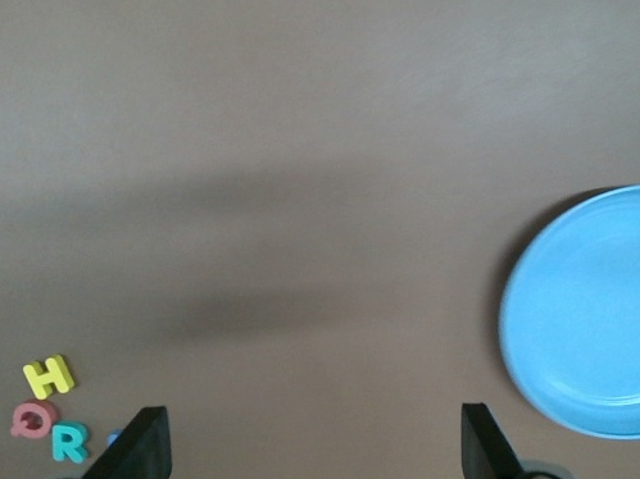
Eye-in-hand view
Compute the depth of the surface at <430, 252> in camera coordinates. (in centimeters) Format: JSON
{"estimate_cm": 37.6}
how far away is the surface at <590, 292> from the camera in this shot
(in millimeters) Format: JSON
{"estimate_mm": 369}
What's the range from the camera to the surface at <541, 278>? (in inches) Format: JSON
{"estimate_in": 14.5}
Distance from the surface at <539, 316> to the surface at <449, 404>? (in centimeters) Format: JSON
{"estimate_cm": 10.2}
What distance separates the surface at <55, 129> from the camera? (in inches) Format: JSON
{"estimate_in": 15.0}
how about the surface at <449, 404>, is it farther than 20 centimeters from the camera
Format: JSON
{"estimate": true}
